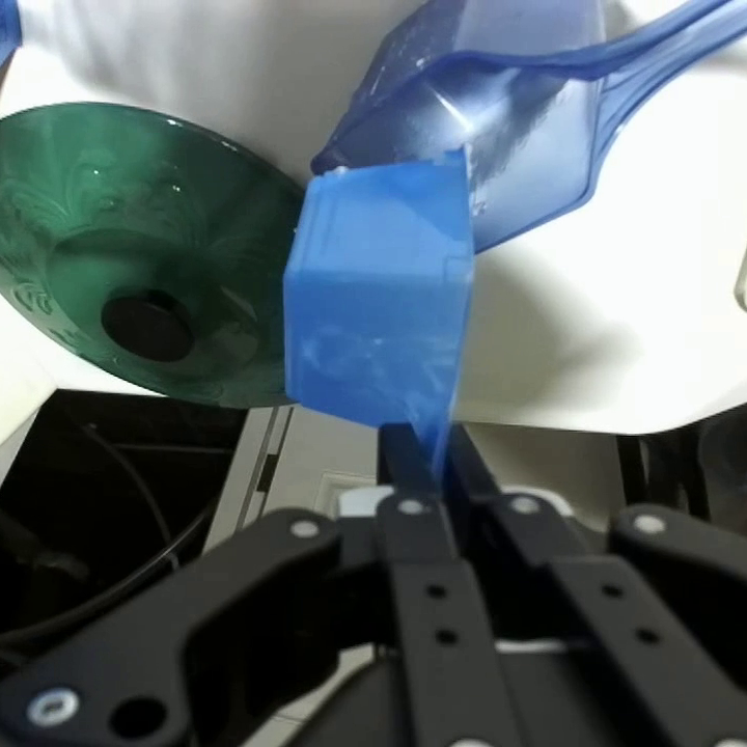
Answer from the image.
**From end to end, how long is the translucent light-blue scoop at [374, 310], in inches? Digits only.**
2.4

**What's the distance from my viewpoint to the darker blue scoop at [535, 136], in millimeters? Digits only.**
221

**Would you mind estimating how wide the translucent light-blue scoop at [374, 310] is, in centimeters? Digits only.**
3.9

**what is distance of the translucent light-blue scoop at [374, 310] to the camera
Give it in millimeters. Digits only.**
157

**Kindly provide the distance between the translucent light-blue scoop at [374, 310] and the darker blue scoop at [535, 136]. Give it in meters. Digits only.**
0.100

